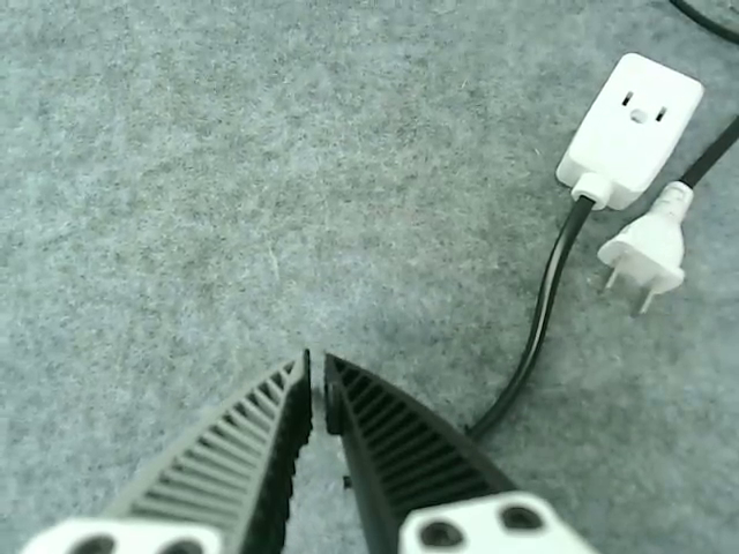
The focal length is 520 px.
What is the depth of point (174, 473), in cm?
8.5
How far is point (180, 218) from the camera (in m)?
0.189
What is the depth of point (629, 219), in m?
0.183
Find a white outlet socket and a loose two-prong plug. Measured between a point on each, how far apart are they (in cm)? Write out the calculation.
White outlet socket: at (631, 129), depth ≈ 17.3 cm
Loose two-prong plug: at (644, 252), depth ≈ 16.8 cm
Offset across the image ≈ 4.1 cm
Depth offset = 17.3 - 16.8 = 0.5 cm
Distance = √(offset across the image² + depth offset²) = √(4.1² + 0.5²) = 4.1 cm
